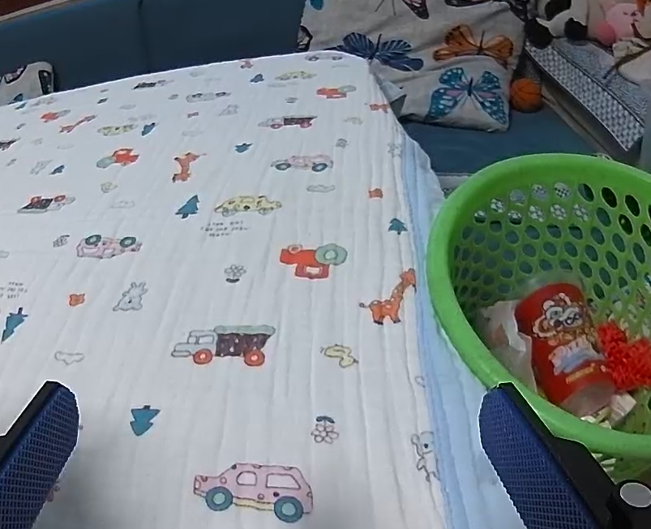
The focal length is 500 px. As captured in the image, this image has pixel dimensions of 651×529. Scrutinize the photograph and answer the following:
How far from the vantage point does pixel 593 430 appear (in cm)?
21.2

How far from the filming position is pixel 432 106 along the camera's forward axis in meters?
1.111

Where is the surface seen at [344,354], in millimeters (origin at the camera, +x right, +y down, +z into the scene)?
(10, 48, 267)

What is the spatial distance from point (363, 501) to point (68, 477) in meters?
0.144

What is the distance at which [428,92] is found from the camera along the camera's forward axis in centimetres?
112.0

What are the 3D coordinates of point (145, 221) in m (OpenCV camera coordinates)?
(-0.140, -0.033, 0.371)

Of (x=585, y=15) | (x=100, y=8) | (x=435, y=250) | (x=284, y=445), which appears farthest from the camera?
(x=100, y=8)

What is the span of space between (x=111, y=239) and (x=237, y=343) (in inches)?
6.05

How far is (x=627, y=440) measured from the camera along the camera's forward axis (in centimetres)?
20.5

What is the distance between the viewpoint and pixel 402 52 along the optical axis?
3.788 feet

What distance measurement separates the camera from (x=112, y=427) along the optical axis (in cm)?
23.3

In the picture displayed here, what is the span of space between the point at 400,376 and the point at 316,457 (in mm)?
61

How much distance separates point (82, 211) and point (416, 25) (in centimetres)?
103.2

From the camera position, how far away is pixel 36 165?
1.536 ft

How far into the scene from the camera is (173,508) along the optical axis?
201 millimetres

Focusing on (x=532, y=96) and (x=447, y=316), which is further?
(x=532, y=96)

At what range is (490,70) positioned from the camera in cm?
114.1

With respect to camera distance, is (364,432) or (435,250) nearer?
(364,432)

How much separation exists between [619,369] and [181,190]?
41.9cm

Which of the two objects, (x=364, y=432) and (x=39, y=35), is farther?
(x=39, y=35)

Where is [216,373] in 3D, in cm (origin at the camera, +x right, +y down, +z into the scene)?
(-5.8, 5.9, 26.0)

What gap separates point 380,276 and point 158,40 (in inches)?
49.97

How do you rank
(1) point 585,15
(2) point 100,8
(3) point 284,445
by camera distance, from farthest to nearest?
(2) point 100,8 → (1) point 585,15 → (3) point 284,445
